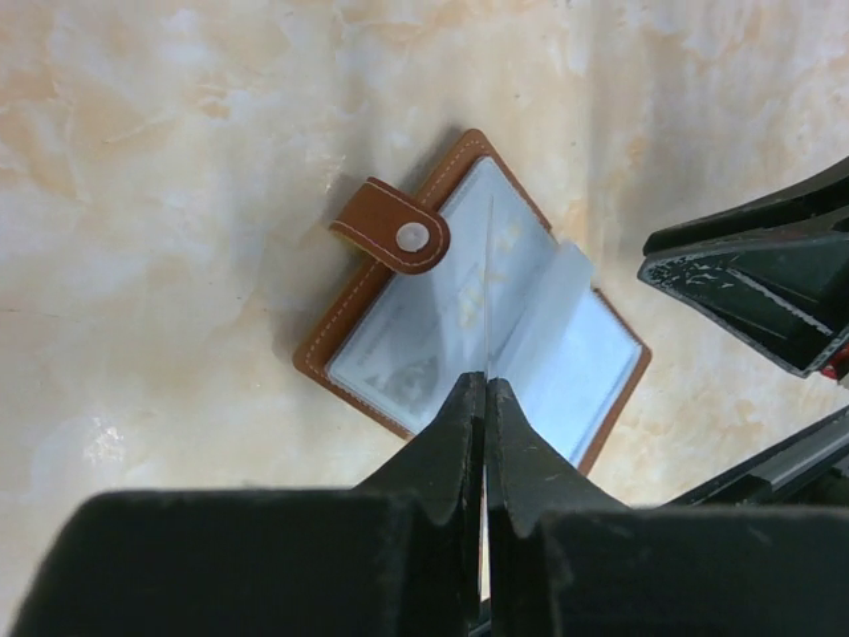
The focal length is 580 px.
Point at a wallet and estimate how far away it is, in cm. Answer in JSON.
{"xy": [467, 297], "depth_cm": 21.4}
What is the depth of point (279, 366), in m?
0.188
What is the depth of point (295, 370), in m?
0.191
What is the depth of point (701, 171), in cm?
30.3
